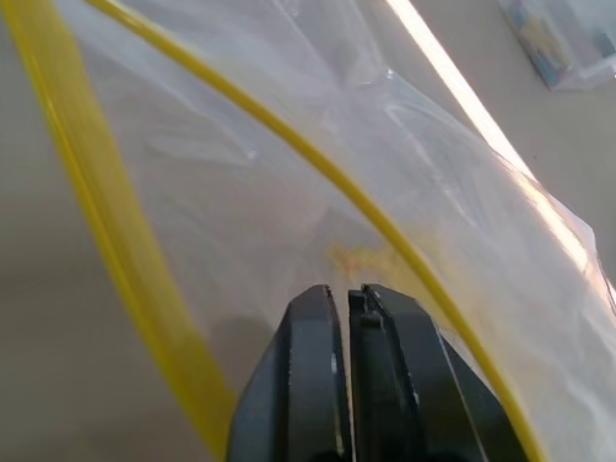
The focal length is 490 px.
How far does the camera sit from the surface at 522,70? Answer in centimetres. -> roughly 35.3 cm
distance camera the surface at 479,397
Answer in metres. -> roughly 0.065 m
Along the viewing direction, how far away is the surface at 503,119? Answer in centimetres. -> roughly 29.7 cm
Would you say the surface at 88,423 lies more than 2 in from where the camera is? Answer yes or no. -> yes
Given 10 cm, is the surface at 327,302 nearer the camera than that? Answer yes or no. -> yes
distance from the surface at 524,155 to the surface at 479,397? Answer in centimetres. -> roughly 25.8 cm
